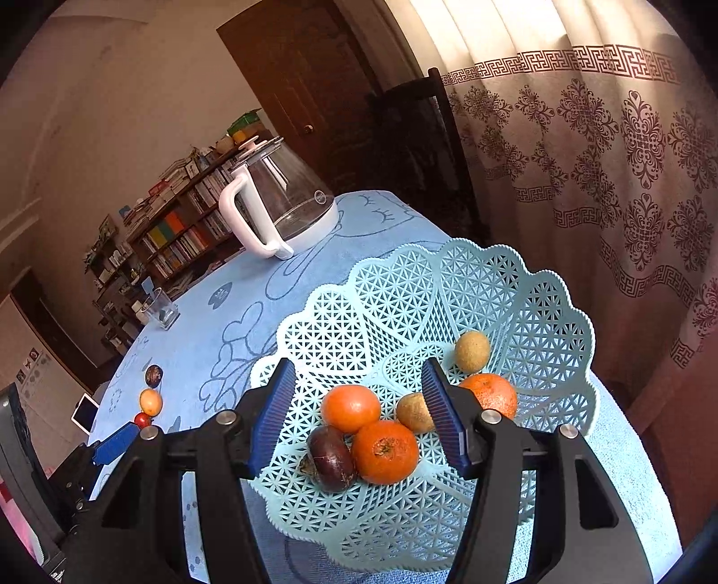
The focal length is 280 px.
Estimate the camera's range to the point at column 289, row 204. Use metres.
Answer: Estimated at 0.413 m.
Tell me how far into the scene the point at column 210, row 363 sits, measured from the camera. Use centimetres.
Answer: I'd say 32.1 cm.
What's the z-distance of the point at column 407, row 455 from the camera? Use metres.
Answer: The camera is 0.125 m from the point at column 407, row 455.
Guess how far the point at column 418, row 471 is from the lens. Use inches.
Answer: Estimated at 5.4 in.
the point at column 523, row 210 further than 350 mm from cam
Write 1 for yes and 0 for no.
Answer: 1
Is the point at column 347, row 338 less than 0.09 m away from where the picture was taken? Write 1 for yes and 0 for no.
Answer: 0
